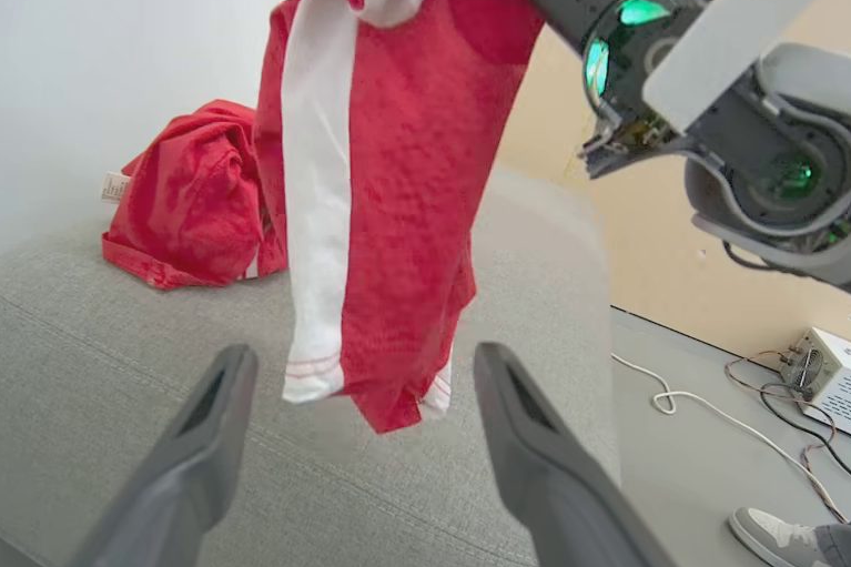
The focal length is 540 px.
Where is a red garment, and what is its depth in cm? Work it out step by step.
Position in the image: (185, 236)
Edge pixels: (165, 128), (201, 284)
Span in the image = √((201 − 165)² + (284 − 128)²) = 160 px
True span ≈ 11.8 cm
Depth = focal length × true span ÷ span in the image = 540 × 11.8 ÷ 160 = 39.8 cm
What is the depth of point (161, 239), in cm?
41.3
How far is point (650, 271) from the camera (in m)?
1.621
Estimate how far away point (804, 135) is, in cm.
17.6
